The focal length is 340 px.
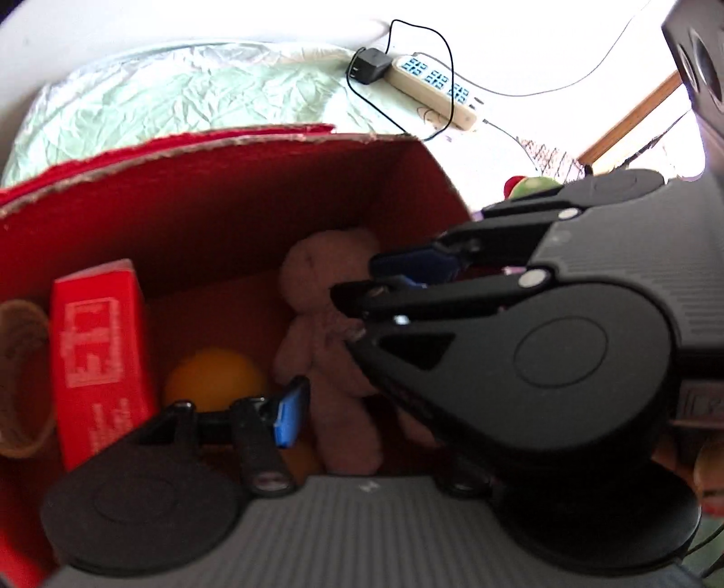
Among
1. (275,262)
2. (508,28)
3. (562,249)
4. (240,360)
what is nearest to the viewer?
(562,249)

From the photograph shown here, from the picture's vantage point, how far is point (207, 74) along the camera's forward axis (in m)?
0.31

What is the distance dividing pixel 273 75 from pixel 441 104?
253mm

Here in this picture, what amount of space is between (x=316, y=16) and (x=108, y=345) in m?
0.50

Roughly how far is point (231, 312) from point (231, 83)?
29.5 cm

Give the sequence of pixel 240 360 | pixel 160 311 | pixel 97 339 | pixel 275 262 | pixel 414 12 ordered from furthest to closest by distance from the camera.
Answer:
pixel 414 12, pixel 275 262, pixel 160 311, pixel 240 360, pixel 97 339

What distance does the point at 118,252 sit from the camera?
132 millimetres

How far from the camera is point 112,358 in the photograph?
105 mm

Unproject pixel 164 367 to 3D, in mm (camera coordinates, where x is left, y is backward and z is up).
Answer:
(132, -180, -42)

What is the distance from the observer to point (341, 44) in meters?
0.42

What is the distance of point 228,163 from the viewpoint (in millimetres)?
126

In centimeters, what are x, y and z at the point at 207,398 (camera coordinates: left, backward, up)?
(8.0, -14.4, -4.7)

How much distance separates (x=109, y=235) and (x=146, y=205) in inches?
1.01

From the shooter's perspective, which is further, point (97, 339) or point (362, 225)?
point (362, 225)

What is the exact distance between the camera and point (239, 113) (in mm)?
300

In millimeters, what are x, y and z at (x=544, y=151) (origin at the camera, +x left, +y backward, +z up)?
(-578, -955, 504)

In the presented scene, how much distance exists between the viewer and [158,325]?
7.42 inches

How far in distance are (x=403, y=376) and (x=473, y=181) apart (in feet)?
1.33

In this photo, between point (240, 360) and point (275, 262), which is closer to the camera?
point (240, 360)

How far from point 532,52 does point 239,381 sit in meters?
0.85

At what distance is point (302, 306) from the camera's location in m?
0.20

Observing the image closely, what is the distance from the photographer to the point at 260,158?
0.440ft

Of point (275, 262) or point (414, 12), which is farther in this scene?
point (414, 12)
